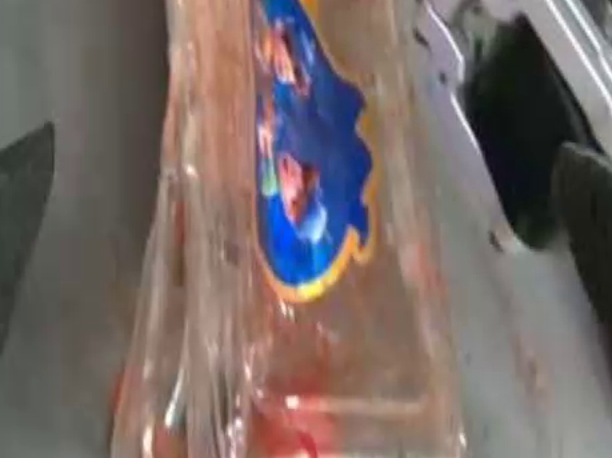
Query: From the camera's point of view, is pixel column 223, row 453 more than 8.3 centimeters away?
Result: Yes
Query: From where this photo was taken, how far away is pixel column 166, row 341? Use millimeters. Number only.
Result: 112
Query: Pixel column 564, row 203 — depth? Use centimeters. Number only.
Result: 12.7
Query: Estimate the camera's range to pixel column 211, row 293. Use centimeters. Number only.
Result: 11.5
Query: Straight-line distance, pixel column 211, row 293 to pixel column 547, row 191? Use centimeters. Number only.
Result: 7.5
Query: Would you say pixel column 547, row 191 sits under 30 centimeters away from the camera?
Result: Yes
